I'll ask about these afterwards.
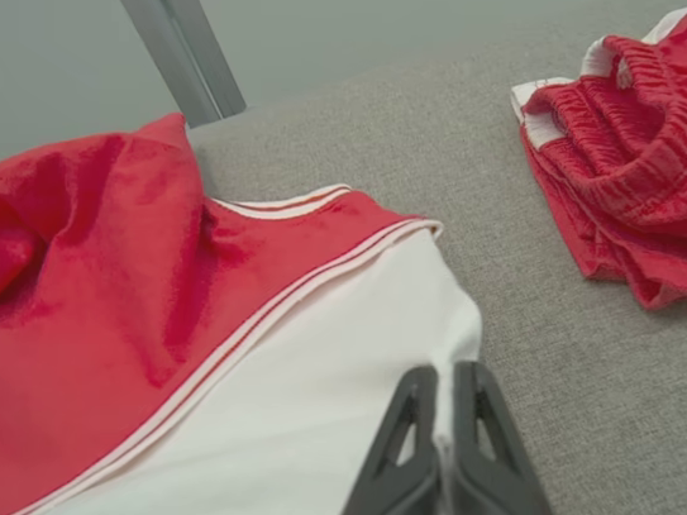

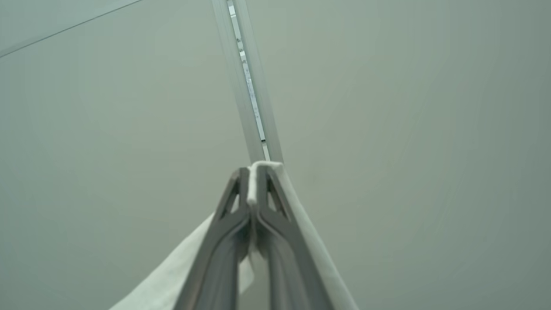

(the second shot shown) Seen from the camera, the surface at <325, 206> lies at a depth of 60 centimeters.
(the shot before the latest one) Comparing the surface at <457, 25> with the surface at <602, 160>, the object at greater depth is the surface at <457, 25>.
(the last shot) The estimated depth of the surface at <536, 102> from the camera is 57 centimeters.
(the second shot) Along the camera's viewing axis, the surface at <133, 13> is 54 centimeters out.
